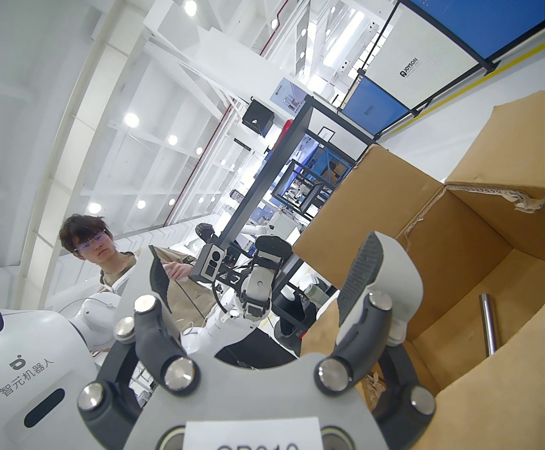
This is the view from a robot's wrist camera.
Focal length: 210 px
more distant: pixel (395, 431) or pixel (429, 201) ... Pixel (429, 201)
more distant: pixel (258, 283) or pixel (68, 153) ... Pixel (68, 153)
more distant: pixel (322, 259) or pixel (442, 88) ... Pixel (442, 88)
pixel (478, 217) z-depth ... 272 mm
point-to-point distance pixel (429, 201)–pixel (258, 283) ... 292 mm
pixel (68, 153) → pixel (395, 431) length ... 4277 mm
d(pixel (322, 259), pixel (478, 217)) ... 235 mm
